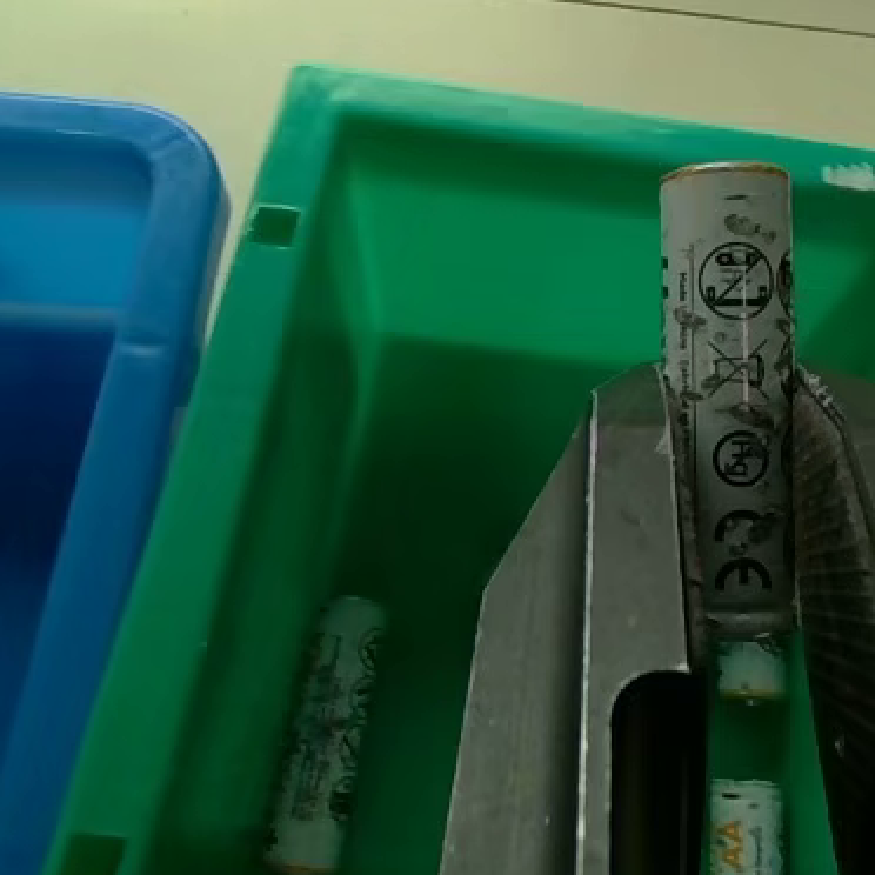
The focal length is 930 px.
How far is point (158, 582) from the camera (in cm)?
12.2
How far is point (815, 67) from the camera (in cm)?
29.8
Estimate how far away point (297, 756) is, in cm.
16.9
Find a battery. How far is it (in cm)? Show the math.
Position in the image: (314, 803)
Edges: (292, 732), (357, 743)
Size in pixels = √((357 − 292)² + (743 − 732)²) = 66 px
True size ≈ 1.2 cm
Depth = focal length × true size ÷ size in pixels = 930 × 1.2 ÷ 66 = 16.9 cm
